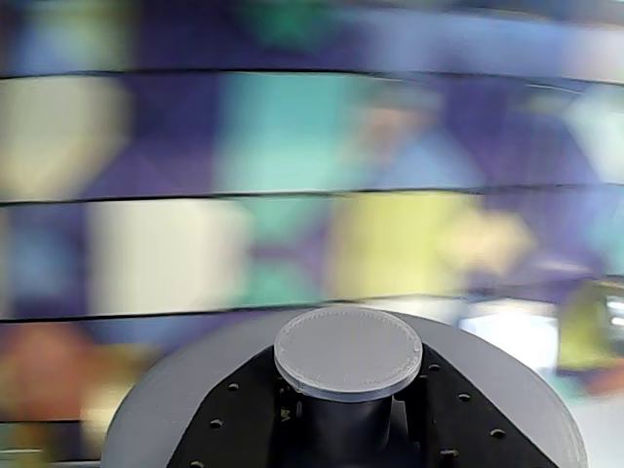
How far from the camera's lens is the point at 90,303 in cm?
29.3

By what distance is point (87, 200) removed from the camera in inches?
11.05

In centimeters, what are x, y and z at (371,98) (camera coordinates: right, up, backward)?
(1.8, 6.1, -29.7)

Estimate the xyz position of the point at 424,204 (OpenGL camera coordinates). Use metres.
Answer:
(0.045, 0.013, -0.315)

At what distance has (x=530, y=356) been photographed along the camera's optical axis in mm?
353

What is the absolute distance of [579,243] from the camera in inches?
13.37

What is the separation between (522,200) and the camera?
0.326 meters

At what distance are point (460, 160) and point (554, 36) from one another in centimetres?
7.7

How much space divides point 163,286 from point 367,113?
0.125 m

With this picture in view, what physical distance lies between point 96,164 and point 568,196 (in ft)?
0.772

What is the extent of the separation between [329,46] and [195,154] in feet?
0.254

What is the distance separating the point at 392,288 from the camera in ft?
1.053

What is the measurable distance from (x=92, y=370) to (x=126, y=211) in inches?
3.25

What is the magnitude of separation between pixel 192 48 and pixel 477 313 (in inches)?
7.63

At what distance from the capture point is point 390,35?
0.291m

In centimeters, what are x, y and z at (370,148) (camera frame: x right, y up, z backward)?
(1.7, 3.9, -30.2)

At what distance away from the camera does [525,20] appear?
11.91 inches

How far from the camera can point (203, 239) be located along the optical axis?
0.968ft
